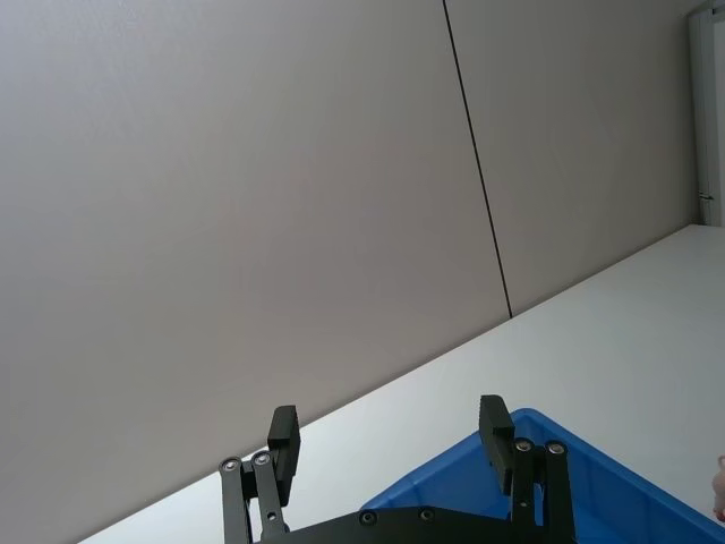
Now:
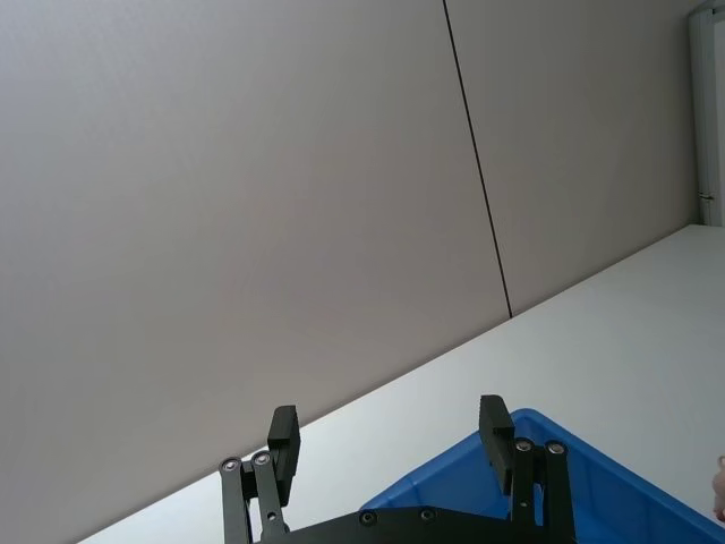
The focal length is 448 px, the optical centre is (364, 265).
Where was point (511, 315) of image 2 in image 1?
[511, 315]
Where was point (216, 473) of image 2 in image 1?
[216, 473]
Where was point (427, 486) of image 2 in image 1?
[427, 486]
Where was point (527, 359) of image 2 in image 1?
[527, 359]
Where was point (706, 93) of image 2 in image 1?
[706, 93]
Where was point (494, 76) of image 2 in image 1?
[494, 76]
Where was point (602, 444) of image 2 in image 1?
[602, 444]
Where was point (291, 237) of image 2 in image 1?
[291, 237]
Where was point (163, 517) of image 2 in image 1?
[163, 517]
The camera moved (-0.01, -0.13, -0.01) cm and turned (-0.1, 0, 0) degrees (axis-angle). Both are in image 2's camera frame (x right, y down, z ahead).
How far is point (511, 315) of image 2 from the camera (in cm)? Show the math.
In image 1: (511, 315)
Lens distortion: small
With the camera's turn undone = (511, 315) rotated by (0.1, 0, 0) degrees = (511, 314)
Disparity in y = 314 − 315 = -1 px, too small to triangulate
Estimated depth ≈ 69.2 cm
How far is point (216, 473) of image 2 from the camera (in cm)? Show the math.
In image 1: (216, 473)
Lens distortion: small
With the camera's turn undone = (216, 473) rotated by (0.1, 0, 0) degrees = (216, 472)
Disparity in y = 472 − 473 = -1 px, too small to triangulate
Estimated depth ≈ 53.4 cm
